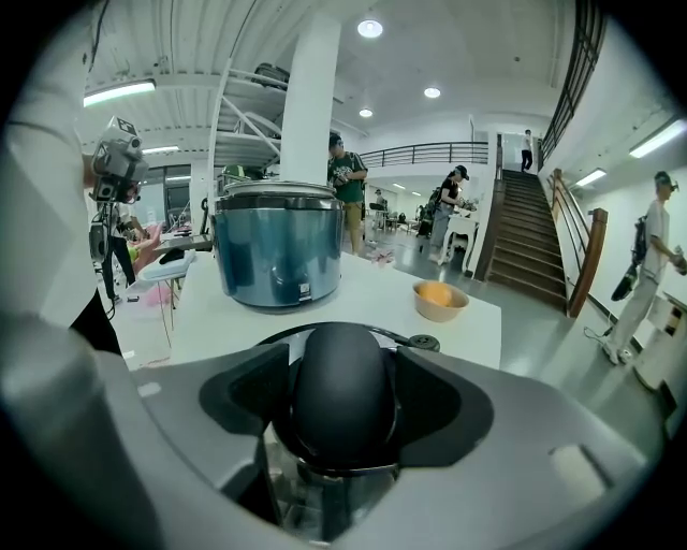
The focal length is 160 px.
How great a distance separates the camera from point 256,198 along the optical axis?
0.189 metres

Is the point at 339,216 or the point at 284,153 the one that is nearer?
the point at 339,216

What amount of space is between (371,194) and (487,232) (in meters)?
5.749

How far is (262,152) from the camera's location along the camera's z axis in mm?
1100

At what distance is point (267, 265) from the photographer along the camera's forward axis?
225mm

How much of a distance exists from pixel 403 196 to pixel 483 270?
570.4cm

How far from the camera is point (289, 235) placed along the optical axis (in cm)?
22.0

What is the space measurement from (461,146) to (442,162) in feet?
2.940

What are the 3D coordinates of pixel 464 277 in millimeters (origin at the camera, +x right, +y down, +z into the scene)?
(1592, 98, 1862)

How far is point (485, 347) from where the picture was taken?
0.207 m

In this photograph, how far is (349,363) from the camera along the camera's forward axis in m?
0.073

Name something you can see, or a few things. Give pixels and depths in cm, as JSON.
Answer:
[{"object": "black domed knob", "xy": [345, 392], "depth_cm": 6.3}]

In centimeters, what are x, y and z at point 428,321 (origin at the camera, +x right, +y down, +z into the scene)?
(16.2, 9.8, 28.2)

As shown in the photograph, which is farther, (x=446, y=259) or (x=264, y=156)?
(x=446, y=259)

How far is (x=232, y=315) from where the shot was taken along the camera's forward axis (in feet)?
0.860

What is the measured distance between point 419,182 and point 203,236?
23.328 feet

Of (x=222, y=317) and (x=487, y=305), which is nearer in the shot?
(x=222, y=317)

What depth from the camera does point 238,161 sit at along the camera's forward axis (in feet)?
4.202
